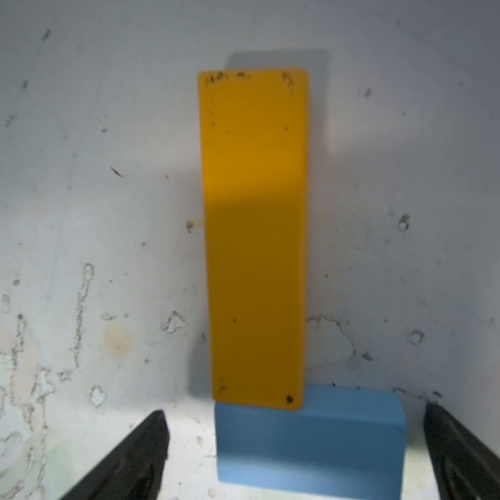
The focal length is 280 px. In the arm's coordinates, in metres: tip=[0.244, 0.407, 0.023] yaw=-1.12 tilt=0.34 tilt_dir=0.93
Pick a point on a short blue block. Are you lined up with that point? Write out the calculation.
Short blue block: pixel (331, 448)
Where the gripper would land: (288, 416)
Offset right in the picture ≈ 0.015 m
Offset up in the picture ≈ -0.003 m
Picture right, in the arm's axes = (cos(yaw), sin(yaw)) = (cos(-1.12), sin(-1.12)) = (0.436, -0.900)
Picture up, in the arm's axes = (-sin(yaw), cos(yaw)) = (0.900, 0.436)
Move = offset right · picture right + offset up · picture up = 0.015 · (0.436, -0.900) + (-0.003) · (0.900, 0.436) = (0.004, -0.015) m
Target = tip + move = (0.244, 0.407) + (0.004, -0.015) = (0.248, 0.392) m
Distance to move = √(0.004² + (-0.015)²) = 0.016 m
Lined up (within 0.02 m)? 0.016 < 0.02, so yes
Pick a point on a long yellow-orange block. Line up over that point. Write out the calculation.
Long yellow-orange block: pixel (253, 105)
Where the gripper would land: (288, 416)
Offset right in the picture ≈ -0.008 m
Offset up in the picture ≈ 0.089 m
Picture right, in the arm's axes = (cos(yaw), sin(yaw)) = (cos(-1.12), sin(-1.12)) = (0.436, -0.900)
Picture up, in the arm's axes = (-sin(yaw), cos(yaw)) = (0.900, 0.436)
Move = offset right · picture right + offset up · picture up = -0.008 · (0.436, -0.900) + 0.089 · (0.900, 0.436) = (0.077, 0.046) m
Target = tip + move = (0.244, 0.407) + (0.077, 0.046) = (0.321, 0.453) m
Distance to move = √(0.077² + 0.046²) = 0.090 m
Lined up before the move (within 0.02 m)? 0.090 ≥ 0.02, so no
